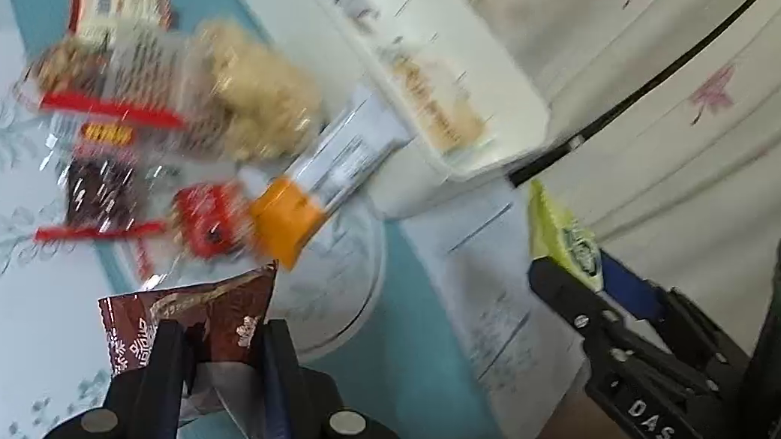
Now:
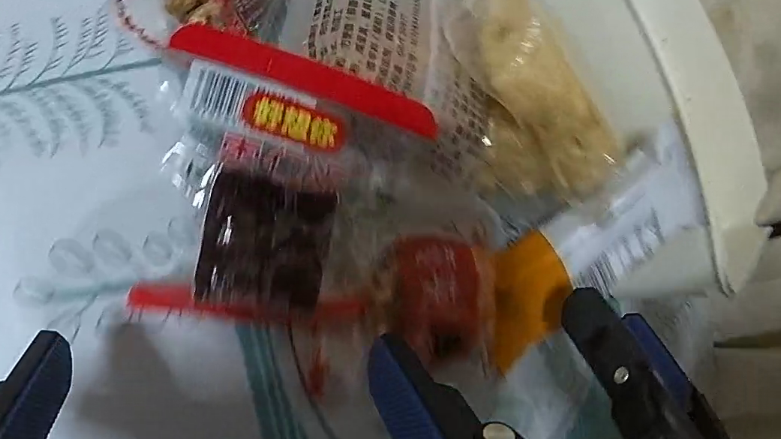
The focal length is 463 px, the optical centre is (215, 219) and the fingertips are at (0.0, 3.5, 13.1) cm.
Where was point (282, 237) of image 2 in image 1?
[107, 191]
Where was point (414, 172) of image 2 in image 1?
[182, 150]
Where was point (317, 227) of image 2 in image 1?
[125, 183]
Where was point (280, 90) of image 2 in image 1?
[98, 119]
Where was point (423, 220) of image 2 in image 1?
[195, 178]
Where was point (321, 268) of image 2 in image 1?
[131, 203]
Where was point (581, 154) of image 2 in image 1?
[285, 119]
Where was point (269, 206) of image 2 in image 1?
[98, 176]
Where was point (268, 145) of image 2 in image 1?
[94, 146]
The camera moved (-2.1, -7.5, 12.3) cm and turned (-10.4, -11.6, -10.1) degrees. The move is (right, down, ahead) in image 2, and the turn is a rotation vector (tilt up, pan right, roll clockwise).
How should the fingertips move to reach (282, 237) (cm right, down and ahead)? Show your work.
Same point in image 1: (107, 191)
Lens distortion: small
Without the rotation = (107, 191) rotated by (10.4, 11.6, 10.1) degrees = (215, 96)
Parallax in y = 96 - 237 = -141 px
Pixels from centre = 96 - 219 = -123 px
Depth = (focal length * move down - pixels from centre * move ahead) / parallax = (463 * (-7.5) - (-123) * 12.3) / (-141) = (-3472.5 - (-1512.9)) / (-141) = -1959.6 / (-141) = 13.9 cm
Right of the camera = (x - centre x) * depth / focal length = (282 - 215) * 13.9 / 463 = 2.0 cm
Down from the camera = (y - centre y) * depth / focal length = (237 - 219) * 13.9 / 463 = 0.5 cm
Offset = (right, down, depth) - fingertips = (2.0, 0.5, 13.9) - (0.0, 3.5, 13.1) = (2.0, -3.0, 0.8) cm
Is that point where the fingertips would close? no
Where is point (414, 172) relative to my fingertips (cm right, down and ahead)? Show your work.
Same point in image 1: (182, 150)
Lens distortion: too large to triangulate
Depth by eye ≈ 15.1 cm
Right of the camera ≈ 6.9 cm
Down from the camera ≈ -1.6 cm
Offset = (right, down, depth) - fingertips = (6.9, -1.6, 15.1) - (0.0, 3.5, 13.1) = (6.9, -5.1, 2.0) cm
Is that point where the fingertips would close? no
